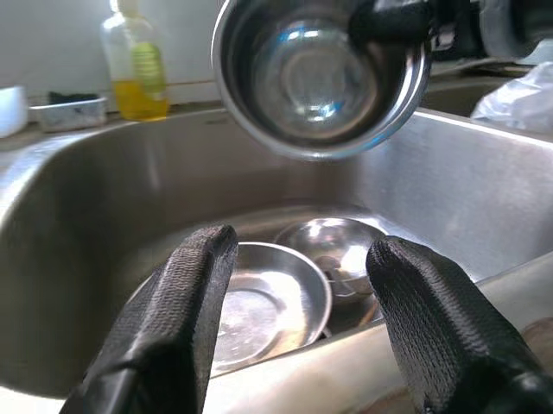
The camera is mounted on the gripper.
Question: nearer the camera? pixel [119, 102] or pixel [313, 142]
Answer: pixel [313, 142]

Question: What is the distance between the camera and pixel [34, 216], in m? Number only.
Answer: 0.276

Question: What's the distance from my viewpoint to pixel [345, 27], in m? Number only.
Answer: 0.228

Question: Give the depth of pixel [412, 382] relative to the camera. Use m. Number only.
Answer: 0.077

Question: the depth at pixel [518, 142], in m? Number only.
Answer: 0.355

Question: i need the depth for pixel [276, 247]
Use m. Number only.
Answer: 0.410

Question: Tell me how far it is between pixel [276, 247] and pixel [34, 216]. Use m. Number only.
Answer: 0.236

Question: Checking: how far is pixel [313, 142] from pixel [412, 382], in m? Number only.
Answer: 0.173

